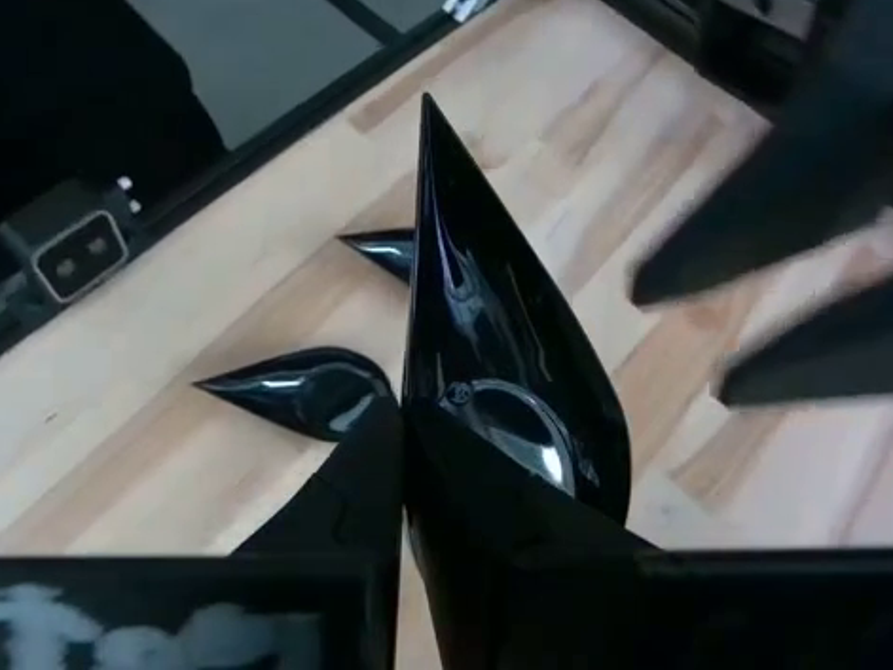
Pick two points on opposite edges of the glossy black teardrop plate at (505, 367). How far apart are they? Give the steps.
Actual size: about 3.3 cm
Edge pixels: (404, 387), (556, 287)
Size in pixels = sqrt((556 - 404)^2 + (387 - 287)^2) = 182 px
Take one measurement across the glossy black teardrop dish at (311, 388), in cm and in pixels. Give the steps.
Actual size: about 3.9 cm
Edge pixels: (280, 423), (310, 349)
Size in pixels = sqrt((310 - 280)^2 + (423 - 349)^2) = 80 px
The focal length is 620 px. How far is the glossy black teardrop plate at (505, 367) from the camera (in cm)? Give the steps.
Distance = focal length * actual size / size in pixels = 620 * 3.3 / 182 = 11.2 cm
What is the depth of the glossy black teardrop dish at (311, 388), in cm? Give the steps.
Distance = focal length * actual size / size in pixels = 620 * 3.9 / 80 = 30.2 cm
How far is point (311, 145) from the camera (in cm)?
38.2
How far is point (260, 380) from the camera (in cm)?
29.7
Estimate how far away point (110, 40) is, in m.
0.624
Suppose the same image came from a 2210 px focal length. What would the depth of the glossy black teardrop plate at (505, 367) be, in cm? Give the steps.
Distance = focal length * actual size / size in pixels = 2210 * 3.3 / 182 = 40.1 cm
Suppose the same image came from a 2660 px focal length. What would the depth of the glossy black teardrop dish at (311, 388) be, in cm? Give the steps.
Distance = focal length * actual size / size in pixels = 2660 * 3.9 / 80 = 129.7 cm
